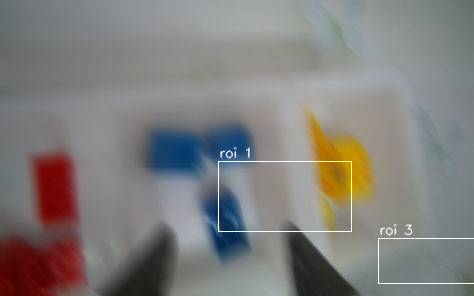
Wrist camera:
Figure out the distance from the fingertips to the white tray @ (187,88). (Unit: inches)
3.4in.
